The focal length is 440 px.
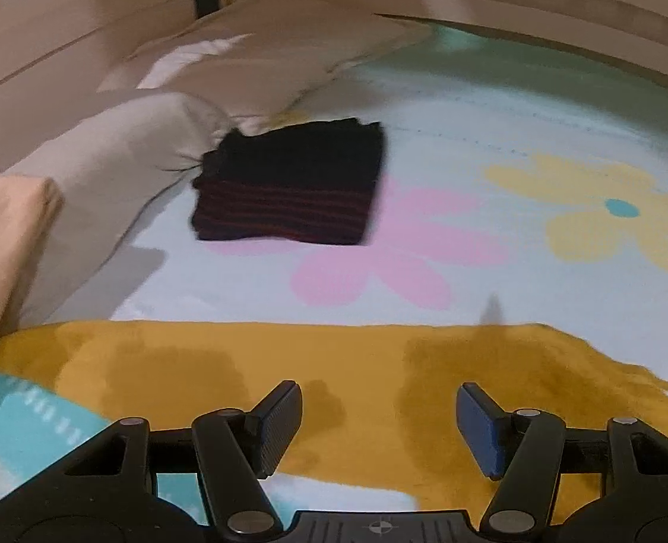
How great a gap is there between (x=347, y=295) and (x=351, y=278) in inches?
0.84

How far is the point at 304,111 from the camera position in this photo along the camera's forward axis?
25.98 inches

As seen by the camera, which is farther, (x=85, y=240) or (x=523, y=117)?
(x=523, y=117)

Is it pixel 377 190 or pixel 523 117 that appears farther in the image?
pixel 523 117

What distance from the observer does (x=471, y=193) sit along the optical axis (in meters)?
0.49

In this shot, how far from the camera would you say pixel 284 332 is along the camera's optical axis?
359mm

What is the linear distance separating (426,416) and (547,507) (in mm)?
244

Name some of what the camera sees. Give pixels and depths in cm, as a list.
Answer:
- mustard-yellow knit sweater (373, 370): 32.5 cm
- folded dark striped garment (289, 192): 47.9 cm

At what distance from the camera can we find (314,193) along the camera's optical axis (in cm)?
47.5

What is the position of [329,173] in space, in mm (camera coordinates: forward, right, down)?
(510, -7, -116)

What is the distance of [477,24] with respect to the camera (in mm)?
882

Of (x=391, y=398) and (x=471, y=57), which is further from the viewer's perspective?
(x=471, y=57)

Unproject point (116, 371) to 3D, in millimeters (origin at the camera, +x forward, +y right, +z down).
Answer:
(335, -187, 81)

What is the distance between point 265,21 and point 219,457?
0.95 m

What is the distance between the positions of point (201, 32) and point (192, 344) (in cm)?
71.7

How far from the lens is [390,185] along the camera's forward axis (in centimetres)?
51.1

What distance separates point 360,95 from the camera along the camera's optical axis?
69.8 cm

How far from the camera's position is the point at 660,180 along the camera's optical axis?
499 mm
